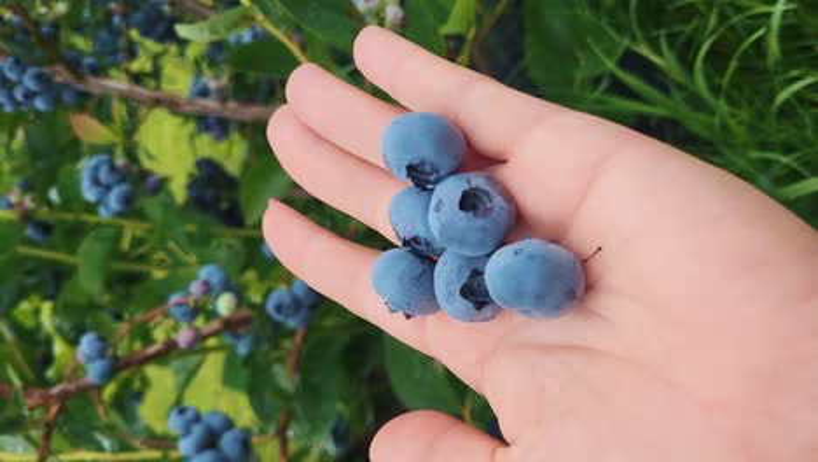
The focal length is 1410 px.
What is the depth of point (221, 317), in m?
0.527
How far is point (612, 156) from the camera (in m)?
0.407
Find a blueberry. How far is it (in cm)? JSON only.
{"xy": [535, 279], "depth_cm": 37.8}
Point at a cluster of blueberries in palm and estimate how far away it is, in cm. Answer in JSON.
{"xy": [462, 237], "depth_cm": 39.1}
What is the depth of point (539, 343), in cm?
40.7
